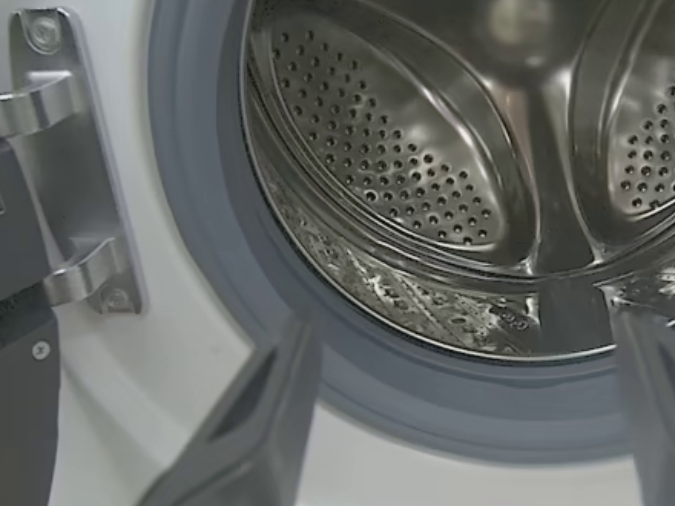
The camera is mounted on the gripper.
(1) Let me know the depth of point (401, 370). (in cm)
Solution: That's 41.3 centimetres.
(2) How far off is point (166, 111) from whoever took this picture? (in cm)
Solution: The depth is 34.7 centimetres.
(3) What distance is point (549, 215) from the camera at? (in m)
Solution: Approximately 0.706 metres.
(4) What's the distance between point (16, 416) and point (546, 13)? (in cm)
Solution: 51.3 centimetres
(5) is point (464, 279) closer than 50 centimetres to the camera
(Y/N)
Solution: N
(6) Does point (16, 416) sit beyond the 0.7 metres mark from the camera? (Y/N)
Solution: N
